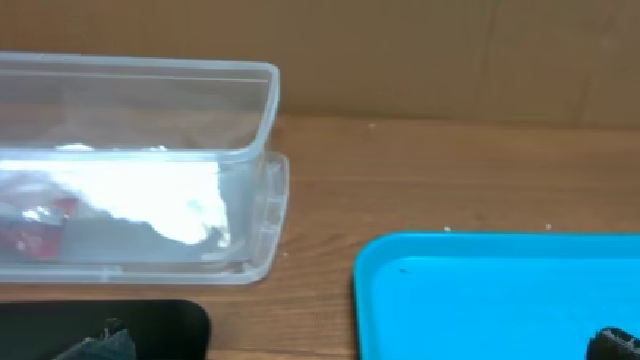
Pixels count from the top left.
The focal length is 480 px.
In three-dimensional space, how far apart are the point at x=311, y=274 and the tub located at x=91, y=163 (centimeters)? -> Best guess: 16.7 centimeters.
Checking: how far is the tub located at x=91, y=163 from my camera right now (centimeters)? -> Estimated at 31.3 centimeters.
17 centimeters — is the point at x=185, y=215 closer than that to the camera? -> no
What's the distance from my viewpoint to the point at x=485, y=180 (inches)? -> Its depth is about 19.2 inches.
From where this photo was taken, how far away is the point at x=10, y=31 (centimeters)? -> 58.5 centimeters.
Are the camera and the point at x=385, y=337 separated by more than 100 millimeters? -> yes
